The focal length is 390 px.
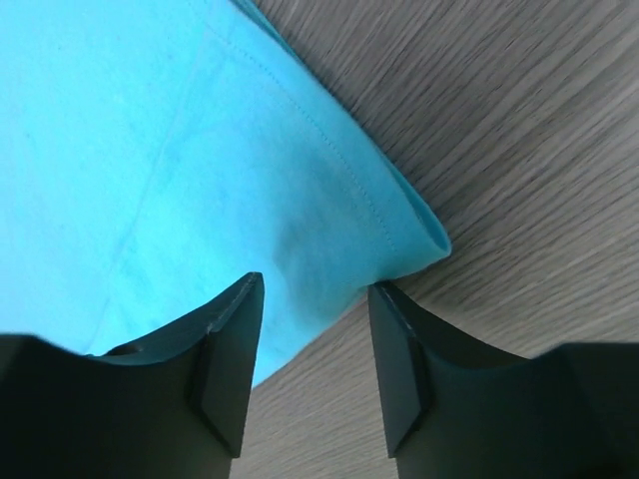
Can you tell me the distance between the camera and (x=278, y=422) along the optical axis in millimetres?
216

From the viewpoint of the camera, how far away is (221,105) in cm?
15.9

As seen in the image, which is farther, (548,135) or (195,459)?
(548,135)

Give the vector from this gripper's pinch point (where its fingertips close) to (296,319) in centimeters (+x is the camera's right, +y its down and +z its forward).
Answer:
(-0.8, 1.8, 2.7)

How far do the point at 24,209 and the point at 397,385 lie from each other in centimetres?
29.8

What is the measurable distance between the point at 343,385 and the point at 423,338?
106mm

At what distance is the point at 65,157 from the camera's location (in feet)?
0.75

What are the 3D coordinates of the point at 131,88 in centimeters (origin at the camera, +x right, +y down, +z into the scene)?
(-8.9, -7.0, 18.1)

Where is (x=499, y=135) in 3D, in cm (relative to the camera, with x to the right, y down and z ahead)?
(5.2, -3.0, 11.3)

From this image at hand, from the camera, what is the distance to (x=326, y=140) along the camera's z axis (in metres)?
0.14

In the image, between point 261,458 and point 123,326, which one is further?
point 123,326

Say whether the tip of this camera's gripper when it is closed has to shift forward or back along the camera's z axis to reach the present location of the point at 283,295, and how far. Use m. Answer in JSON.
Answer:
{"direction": "forward", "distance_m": 0.025}

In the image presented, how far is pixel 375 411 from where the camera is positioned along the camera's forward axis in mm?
176

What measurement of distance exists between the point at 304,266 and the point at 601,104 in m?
0.11

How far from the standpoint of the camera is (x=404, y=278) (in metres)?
0.14

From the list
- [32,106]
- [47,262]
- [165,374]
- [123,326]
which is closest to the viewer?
[165,374]

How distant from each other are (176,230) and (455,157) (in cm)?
14.2

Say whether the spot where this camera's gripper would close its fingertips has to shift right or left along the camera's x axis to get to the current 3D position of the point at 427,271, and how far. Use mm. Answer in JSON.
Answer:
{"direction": "right", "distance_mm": 41}

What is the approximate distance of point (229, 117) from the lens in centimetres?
15.9

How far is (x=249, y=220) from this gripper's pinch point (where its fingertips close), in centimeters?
4.5

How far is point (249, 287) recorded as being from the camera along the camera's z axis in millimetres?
127

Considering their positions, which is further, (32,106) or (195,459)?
(32,106)

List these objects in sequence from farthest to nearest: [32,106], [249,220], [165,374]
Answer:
1. [32,106]
2. [249,220]
3. [165,374]

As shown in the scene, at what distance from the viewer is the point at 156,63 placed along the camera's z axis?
16.8 cm

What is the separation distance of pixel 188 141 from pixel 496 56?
128mm

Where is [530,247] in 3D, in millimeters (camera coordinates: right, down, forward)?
(65, 3, 120)

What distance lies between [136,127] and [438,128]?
0.14m
